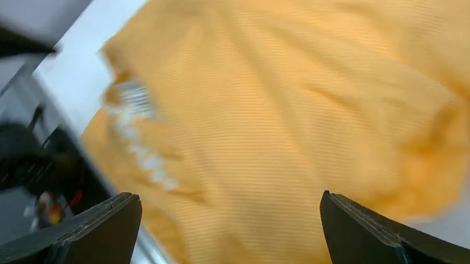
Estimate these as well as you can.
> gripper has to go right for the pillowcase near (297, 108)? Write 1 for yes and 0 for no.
1
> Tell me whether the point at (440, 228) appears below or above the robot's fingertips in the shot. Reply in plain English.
The point at (440, 228) appears below the robot's fingertips in the shot.
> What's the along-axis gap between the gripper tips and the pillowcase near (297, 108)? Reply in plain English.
In the gripper's forward direction, the gap from the tips to the pillowcase near (297, 108) measures 7.9 cm.
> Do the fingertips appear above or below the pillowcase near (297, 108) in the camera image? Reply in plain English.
In the camera image, the fingertips are below the pillowcase near (297, 108).
